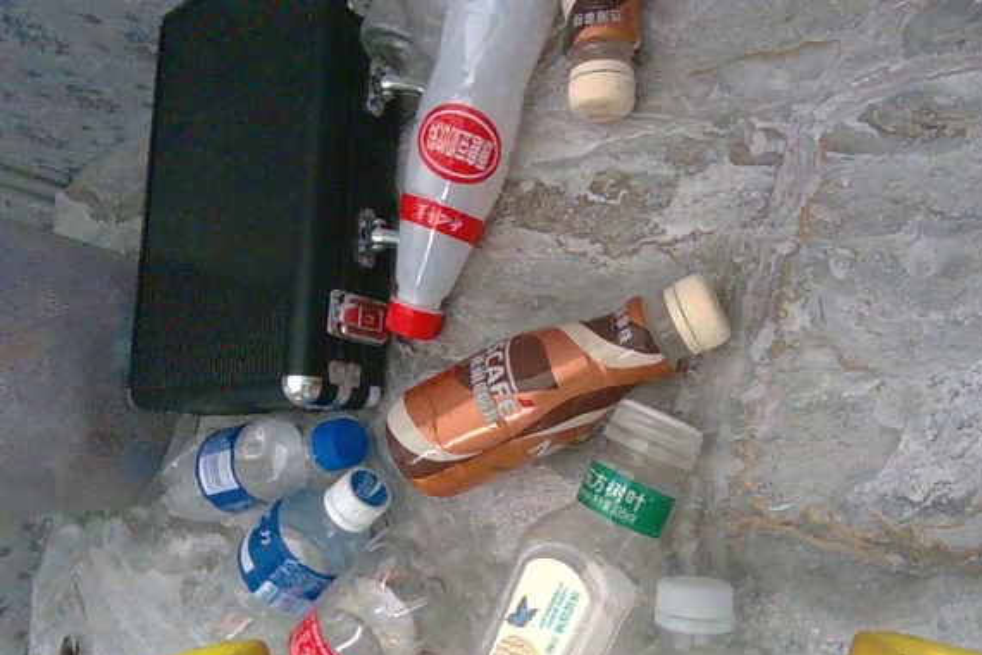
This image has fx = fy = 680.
> in the photo, does the tea bottle located at [578, 604] have to go down or up to get to the brown coffee bottle located at [517, 388]? Format: JSON
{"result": "up"}
> Compared with 3 cm, is the brown coffee bottle located at [517, 388] narrower? Format: JSON
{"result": false}
